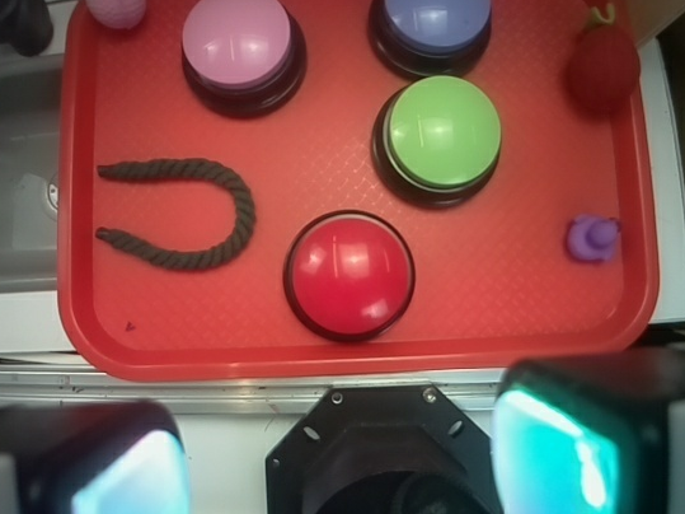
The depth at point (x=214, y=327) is 28.0 centimeters.
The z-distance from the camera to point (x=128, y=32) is 30.0 centimeters.
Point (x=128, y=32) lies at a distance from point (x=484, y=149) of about 26.6 centimeters.
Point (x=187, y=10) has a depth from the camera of 30.3 centimeters.
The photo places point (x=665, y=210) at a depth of 29.3 centimeters.
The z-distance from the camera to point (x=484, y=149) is 25.8 centimeters.
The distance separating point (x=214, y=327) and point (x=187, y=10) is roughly 23.0 centimeters.
